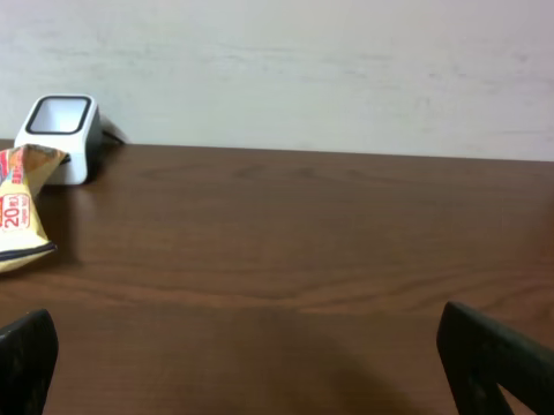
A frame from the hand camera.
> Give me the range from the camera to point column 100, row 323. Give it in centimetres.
~28.7 cm
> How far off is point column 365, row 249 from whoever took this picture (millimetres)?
~403 mm
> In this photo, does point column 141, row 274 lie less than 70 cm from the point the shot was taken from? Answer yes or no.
Yes
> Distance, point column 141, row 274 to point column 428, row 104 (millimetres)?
~494 mm
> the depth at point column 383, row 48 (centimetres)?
~55.1 cm
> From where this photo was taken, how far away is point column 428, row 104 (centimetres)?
~59.7 cm
